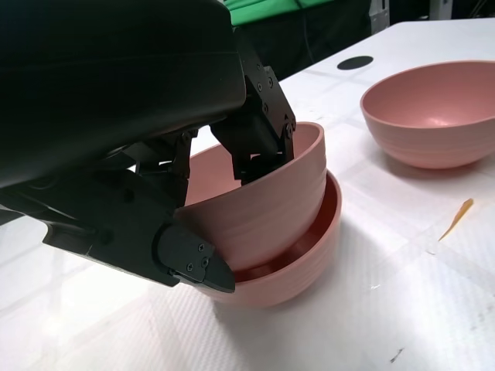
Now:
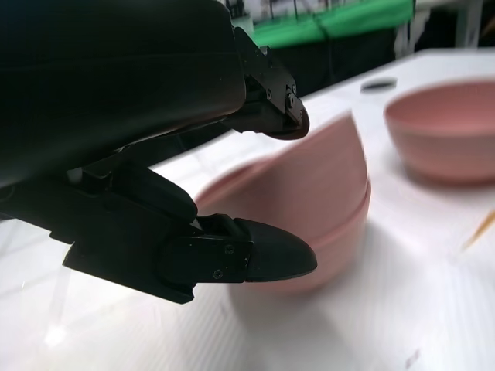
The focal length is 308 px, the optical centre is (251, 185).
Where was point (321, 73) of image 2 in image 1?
[297, 47]
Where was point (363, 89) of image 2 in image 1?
[340, 65]
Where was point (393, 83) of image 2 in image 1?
[369, 60]
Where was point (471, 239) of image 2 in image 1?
[448, 229]
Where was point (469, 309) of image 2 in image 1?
[444, 303]
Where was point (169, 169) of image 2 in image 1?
hidden
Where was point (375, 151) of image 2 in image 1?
[353, 138]
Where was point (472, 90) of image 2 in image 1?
[446, 73]
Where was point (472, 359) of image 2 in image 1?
[447, 353]
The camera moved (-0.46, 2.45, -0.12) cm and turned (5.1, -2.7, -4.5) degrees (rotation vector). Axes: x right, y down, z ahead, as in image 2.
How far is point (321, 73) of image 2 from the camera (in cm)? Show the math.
In image 1: (297, 47)
Lens distortion: small
Without the rotation = (297, 47) rotated by (-5.1, 2.7, 4.5) degrees = (320, 82)
Shift in y = 82 - 73 = 9 px, too small to triangulate
Depth by eye: about 90.0 cm
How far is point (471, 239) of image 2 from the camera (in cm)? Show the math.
In image 1: (448, 229)
Lens distortion: small
Without the rotation = (448, 229) rotated by (-5.1, 2.7, 4.5) degrees = (468, 276)
Shift in y = 276 - 239 = 37 px
Pixels from centre = 276 - 185 = 91 px
Depth = (focal length * move down - pixels from centre * move ahead) / shift = (308 * 2.45 - 91 * (-0.12)) / 37 = (754.6 - (-10.92)) / 37 = 765.52 / 37 = 20.7 cm
